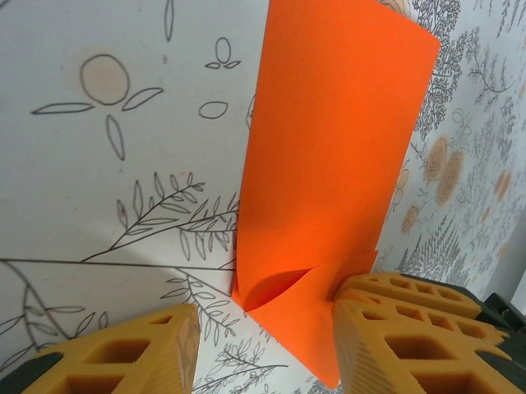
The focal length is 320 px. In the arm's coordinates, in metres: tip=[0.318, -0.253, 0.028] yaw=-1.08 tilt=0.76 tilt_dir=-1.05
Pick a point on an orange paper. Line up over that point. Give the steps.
Orange paper: at (346, 69)
Going straight down, the gripper lands at: (227, 287)
Offset right in the image ≈ 0.051 m
Offset up in the image ≈ 0.064 m
Image right, in the arm's axes = (cos(yaw), sin(yaw)) = (cos(-1.08), sin(-1.08)) = (0.471, -0.882)
Image up, in the arm's axes = (-sin(yaw), cos(yaw)) = (0.882, 0.471)
Move = offset right * image right + offset up * image up = 0.051 * (0.471, -0.882) + 0.064 * (0.882, 0.471) = (0.080, -0.015) m
Goal = tip + move = (0.318, -0.253) + (0.080, -0.015) = (0.398, -0.268) m
Length of the move = sqrt(0.080^2 + (-0.015)^2) = 0.081 m
Lined up already (within 0.02 m)? 0.081 >= 0.02, so no
